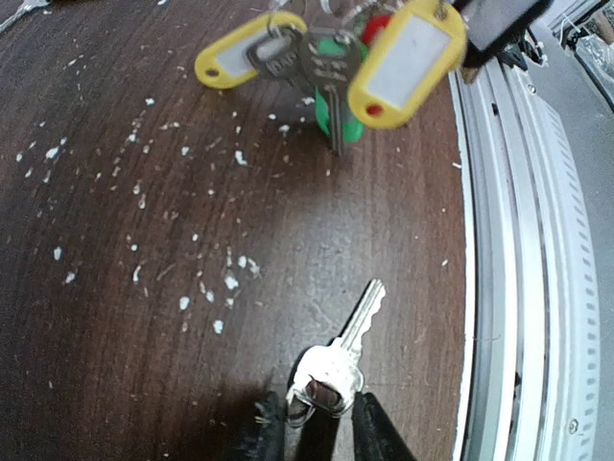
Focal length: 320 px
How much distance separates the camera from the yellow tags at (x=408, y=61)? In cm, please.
8.0 cm
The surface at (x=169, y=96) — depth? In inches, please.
4.5 in
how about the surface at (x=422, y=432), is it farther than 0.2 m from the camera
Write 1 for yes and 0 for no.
0
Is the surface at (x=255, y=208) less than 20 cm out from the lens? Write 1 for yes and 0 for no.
1
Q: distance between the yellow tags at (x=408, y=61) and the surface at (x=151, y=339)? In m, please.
0.113 m
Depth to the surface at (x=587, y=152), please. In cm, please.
25.7 cm
